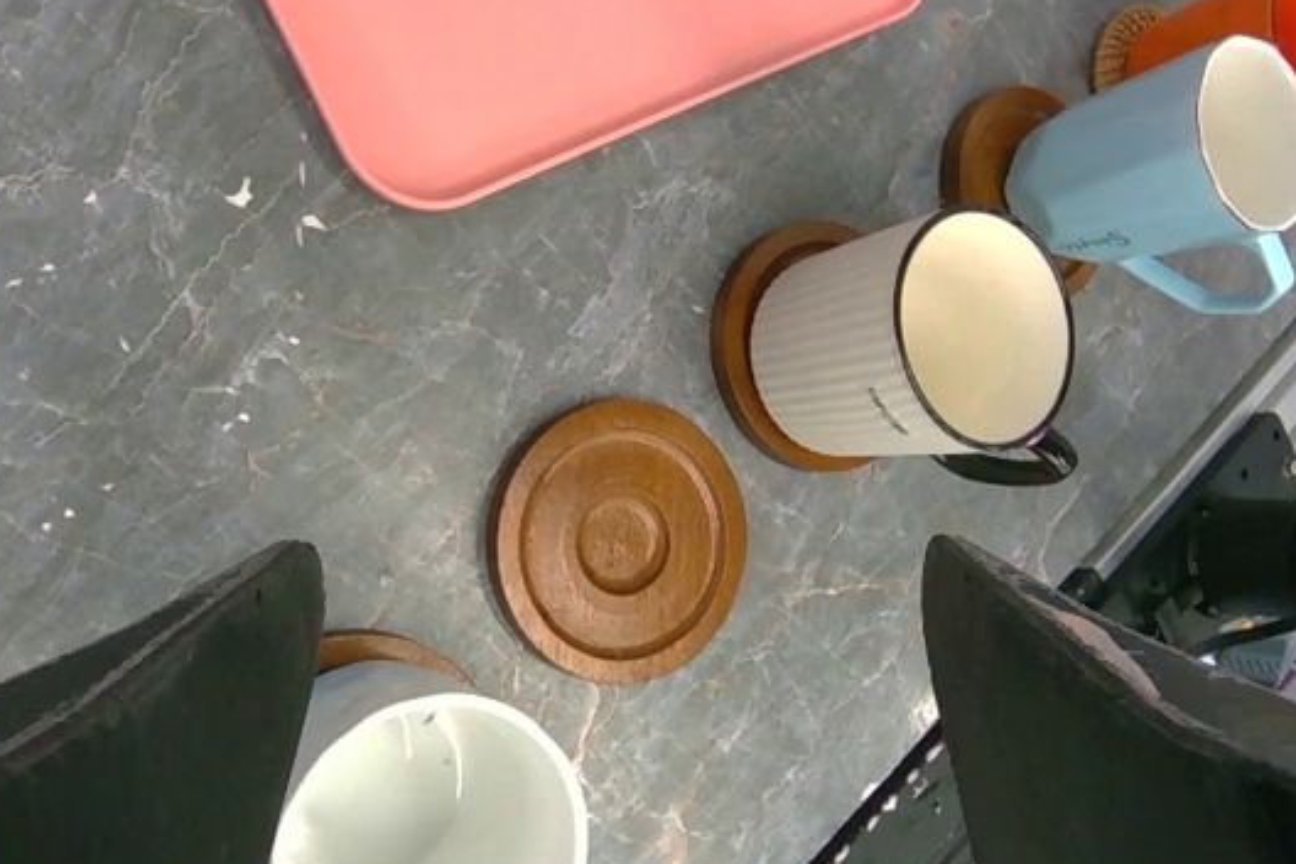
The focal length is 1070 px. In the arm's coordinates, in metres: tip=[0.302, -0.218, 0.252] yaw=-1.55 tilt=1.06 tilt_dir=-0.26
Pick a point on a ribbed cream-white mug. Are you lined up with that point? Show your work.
Ribbed cream-white mug: at (914, 332)
Going straight down, the gripper lands at: (311, 551)
Error right in the picture ≈ 0.204 m
Error up in the picture ≈ 0.079 m
Picture right, in the arm's axes = (cos(yaw), sin(yaw)) = (cos(-1.55), sin(-1.55)) = (0.021, -1.000)
Picture up, in the arm's axes = (-sin(yaw), cos(yaw)) = (1.000, 0.021)
Move = error right × picture right + error up × picture up = 0.204 × (0.021, -1.000) + 0.079 × (1.000, 0.021) = (0.083, -0.202) m
New position = tip + move = (0.302, -0.218) + (0.083, -0.202) = (0.385, -0.420) m
Distance to move = √(0.083² + (-0.202)²) = 0.218 m
Lined up (within 0.02 m)? 0.218 ≥ 0.02, so no
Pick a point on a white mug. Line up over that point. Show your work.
White mug: at (428, 843)
Going straight down, the gripper lands at: (311, 551)
Error right in the picture ≈ 0.040 m
Error up in the picture ≈ -0.100 m
Picture right, in the arm's axes = (cos(yaw), sin(yaw)) = (cos(-1.55), sin(-1.55)) = (0.021, -1.000)
Picture up, in the arm's axes = (-sin(yaw), cos(yaw)) = (1.000, 0.021)
Move = error right × picture right + error up × picture up = 0.040 × (0.021, -1.000) + (-0.100) × (1.000, 0.021) = (-0.099, -0.042) m
New position = tip + move = (0.302, -0.218) + (-0.099, -0.042) = (0.203, -0.260) m
Distance to move = √((-0.099)² + (-0.042)²) = 0.108 m
Lined up before the move (within 0.02 m)? 0.108 ≥ 0.02, so no
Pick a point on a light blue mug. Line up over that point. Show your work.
Light blue mug: at (1167, 168)
Going straight down, the gripper lands at: (311, 551)
Error right in the picture ≈ 0.319 m
Error up in the picture ≈ 0.152 m
Picture right, in the arm's axes = (cos(yaw), sin(yaw)) = (cos(-1.55), sin(-1.55)) = (0.021, -1.000)
Picture up, in the arm's axes = (-sin(yaw), cos(yaw)) = (1.000, 0.021)
Move = error right × picture right + error up × picture up = 0.319 × (0.021, -1.000) + 0.152 × (1.000, 0.021) = (0.159, -0.316) m
New position = tip + move = (0.302, -0.218) + (0.159, -0.316) = (0.461, -0.534) m
Distance to move = √(0.159² + (-0.316)²) = 0.354 m
Lined up before the move (within 0.02 m)? 0.354 ≥ 0.02, so no
